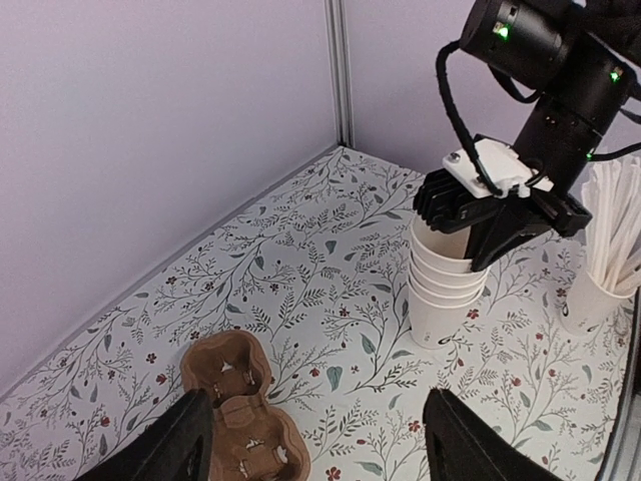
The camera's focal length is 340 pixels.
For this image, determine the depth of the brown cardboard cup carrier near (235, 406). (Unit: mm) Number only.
329

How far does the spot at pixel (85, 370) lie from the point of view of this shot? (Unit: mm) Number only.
411

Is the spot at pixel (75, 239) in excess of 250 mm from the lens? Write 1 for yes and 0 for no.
1

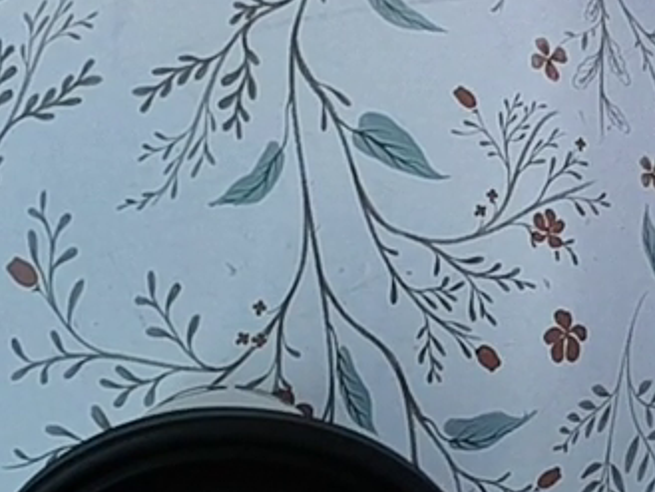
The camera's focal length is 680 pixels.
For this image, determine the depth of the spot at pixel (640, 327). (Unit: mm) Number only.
223

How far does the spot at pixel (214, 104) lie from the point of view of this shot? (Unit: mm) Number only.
200

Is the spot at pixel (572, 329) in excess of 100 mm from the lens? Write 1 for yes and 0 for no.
1

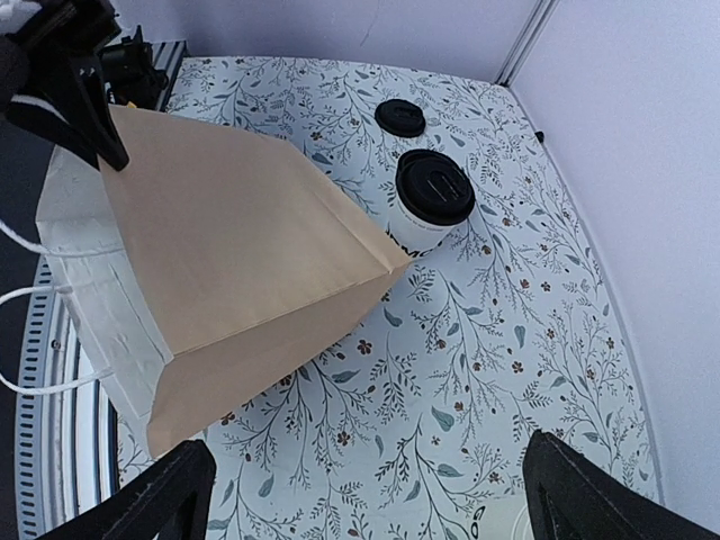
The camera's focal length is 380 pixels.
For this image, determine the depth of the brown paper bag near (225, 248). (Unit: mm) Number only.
218

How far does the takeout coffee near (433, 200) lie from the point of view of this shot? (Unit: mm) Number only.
383

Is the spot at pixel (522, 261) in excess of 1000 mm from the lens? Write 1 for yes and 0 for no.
0

